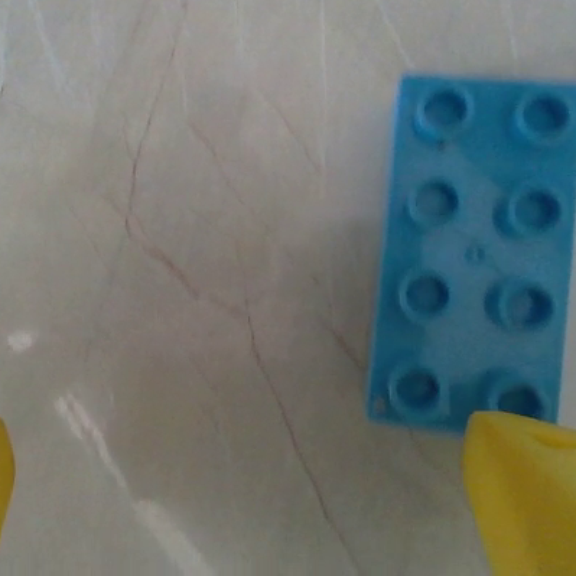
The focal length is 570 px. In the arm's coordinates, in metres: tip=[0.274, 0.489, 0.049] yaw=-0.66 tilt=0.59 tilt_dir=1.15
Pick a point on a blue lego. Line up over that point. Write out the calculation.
Blue lego: at (487, 150)
Spot straight below the gripper: (256, 409)
Error right in the picture ≈ 0.044 m
Error up in the picture ≈ 0.049 m
Picture right, in the arm's axes = (cos(yaw), sin(yaw)) = (cos(-0.66), sin(-0.66)) = (0.790, -0.613)
Picture up, in the arm's axes = (-sin(yaw), cos(yaw)) = (0.613, 0.790)
Move = error right * picture right + error up * picture up = 0.044 * (0.790, -0.613) + 0.049 * (0.613, 0.790) = (0.065, 0.012) m
New position = tip + move = (0.274, 0.489) + (0.065, 0.012) = (0.339, 0.501) m
Distance to move = sqrt(0.065^2 + 0.012^2) = 0.066 m
Lined up already (within 0.02 m)? 0.066 >= 0.02, so no
